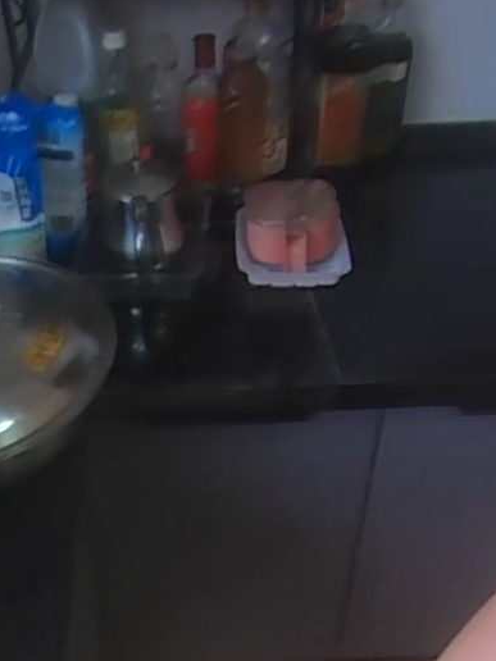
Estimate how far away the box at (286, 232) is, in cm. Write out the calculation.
Edges: (235, 239), (346, 238)
Real size ≈ 14.0 cm
Size in pixels = √((346 − 235)² + (239 − 238)²) = 111 px
Focal length ≈ 760 px
Distance from the camera = focal length × real size / size in pixels = 760 × 14.0 / 111 = 95.9 cm
